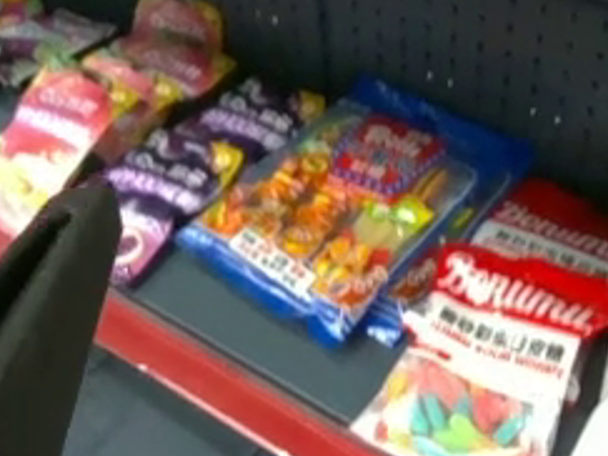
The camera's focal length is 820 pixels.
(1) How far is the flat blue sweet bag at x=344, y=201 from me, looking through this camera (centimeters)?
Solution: 64.1 centimeters
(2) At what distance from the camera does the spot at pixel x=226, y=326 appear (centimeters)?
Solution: 60.5 centimeters
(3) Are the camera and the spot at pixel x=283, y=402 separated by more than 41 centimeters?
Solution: yes
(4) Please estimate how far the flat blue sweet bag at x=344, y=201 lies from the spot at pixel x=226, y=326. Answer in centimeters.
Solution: 13.2 centimeters
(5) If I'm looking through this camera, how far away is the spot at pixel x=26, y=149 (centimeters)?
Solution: 74.6 centimeters
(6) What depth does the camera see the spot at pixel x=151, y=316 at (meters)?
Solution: 0.626 meters
